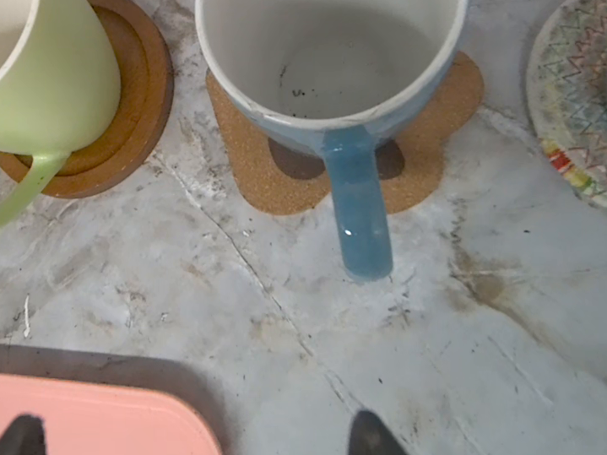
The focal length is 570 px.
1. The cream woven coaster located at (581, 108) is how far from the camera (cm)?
Judging by eye, the cream woven coaster located at (581, 108) is 26.2 cm from the camera.
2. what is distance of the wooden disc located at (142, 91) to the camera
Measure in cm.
In this image, the depth of the wooden disc located at (142, 91) is roughly 27.5 cm.
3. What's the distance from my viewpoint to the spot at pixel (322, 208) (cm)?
Judging by eye, the spot at pixel (322, 208) is 27.3 cm from the camera.
